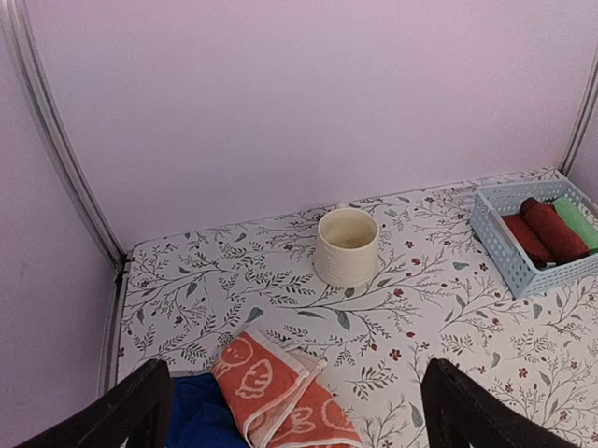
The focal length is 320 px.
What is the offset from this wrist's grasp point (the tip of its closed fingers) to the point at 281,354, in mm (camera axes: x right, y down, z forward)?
(-18, 118, 282)

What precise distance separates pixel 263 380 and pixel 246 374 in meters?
0.025

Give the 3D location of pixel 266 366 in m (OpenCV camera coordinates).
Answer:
(-0.036, 0.180, 0.361)

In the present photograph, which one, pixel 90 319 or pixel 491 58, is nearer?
pixel 90 319

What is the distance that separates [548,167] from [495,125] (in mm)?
325

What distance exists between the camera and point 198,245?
0.566 meters

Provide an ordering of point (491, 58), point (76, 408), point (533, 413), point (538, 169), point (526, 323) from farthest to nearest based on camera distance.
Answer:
point (538, 169), point (491, 58), point (526, 323), point (76, 408), point (533, 413)

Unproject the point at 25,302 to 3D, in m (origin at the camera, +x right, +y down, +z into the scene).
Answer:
(-0.341, 0.105, 0.292)

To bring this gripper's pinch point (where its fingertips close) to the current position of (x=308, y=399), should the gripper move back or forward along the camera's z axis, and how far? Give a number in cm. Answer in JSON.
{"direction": "forward", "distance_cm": 22.4}

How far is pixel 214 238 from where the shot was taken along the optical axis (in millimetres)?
577

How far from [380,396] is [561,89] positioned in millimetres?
797

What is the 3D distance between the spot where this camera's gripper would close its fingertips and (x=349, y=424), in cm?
25.5

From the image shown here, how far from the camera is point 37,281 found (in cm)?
32.7

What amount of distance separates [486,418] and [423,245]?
0.511m

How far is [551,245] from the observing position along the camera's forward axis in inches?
18.45

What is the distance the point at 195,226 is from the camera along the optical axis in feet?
1.936

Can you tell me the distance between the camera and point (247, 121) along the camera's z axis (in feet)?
1.578

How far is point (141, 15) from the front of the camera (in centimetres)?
33.8

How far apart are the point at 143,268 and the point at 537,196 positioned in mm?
806

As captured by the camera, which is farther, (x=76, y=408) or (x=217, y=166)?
(x=217, y=166)

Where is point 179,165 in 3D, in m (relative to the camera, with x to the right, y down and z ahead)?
(-0.193, -0.090, 0.501)

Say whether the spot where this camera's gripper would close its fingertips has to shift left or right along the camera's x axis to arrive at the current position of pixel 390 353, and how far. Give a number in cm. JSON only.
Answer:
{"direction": "right", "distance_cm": 12.7}

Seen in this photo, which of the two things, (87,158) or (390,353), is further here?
(87,158)

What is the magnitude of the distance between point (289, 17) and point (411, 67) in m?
0.224

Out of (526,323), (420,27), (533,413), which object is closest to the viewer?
(533,413)

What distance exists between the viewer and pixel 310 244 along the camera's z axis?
55.4 centimetres

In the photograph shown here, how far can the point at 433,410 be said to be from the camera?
0.084 metres
